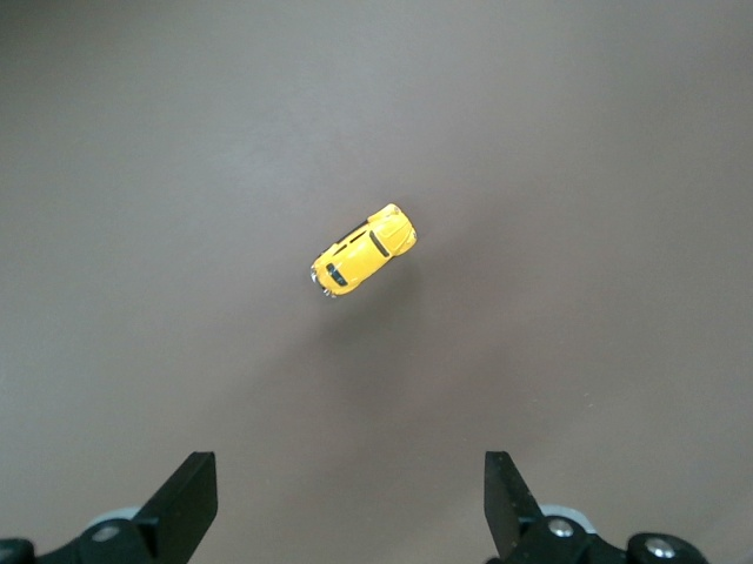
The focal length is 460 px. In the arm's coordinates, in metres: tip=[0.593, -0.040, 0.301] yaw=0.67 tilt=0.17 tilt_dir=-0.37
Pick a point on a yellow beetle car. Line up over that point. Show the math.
Yellow beetle car: pixel (385, 235)
Going straight down, the gripper lands at: (344, 284)
Error right in the image ≈ 0.040 m
Error up in the image ≈ 0.046 m
Image right, in the arm's axes = (cos(yaw), sin(yaw)) = (cos(0.67), sin(0.67)) = (0.784, 0.621)
Image up, in the arm's axes = (-sin(yaw), cos(yaw)) = (-0.621, 0.784)
Move = error right × image right + error up × image up = 0.040 × (0.784, 0.621) + 0.046 × (-0.621, 0.784) = (0.003, 0.061) m
Goal = tip + move = (0.593, -0.040) + (0.003, 0.061) = (0.596, 0.021) m
Length of the move = √(0.003² + 0.061²) = 0.061 m
Lined up to begin with (within 0.02 m)? 0.061 ≥ 0.02, so no
